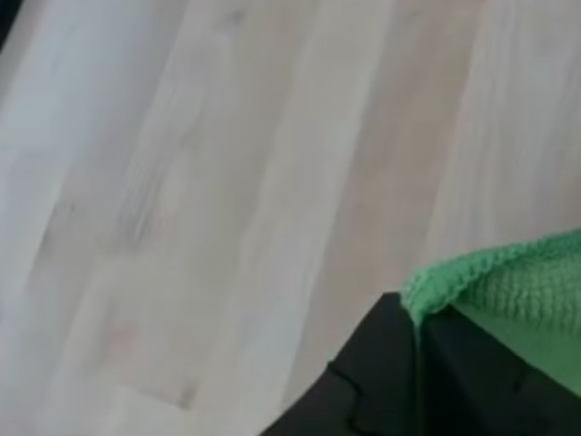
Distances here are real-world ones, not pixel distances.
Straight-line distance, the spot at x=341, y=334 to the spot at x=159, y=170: 150 mm.
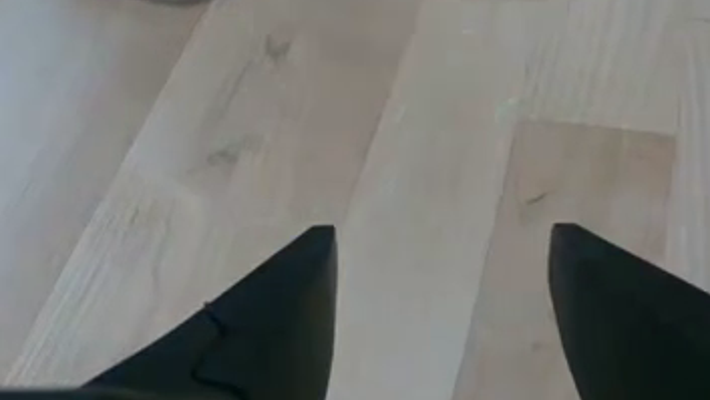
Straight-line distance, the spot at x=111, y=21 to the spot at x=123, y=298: 136 mm.
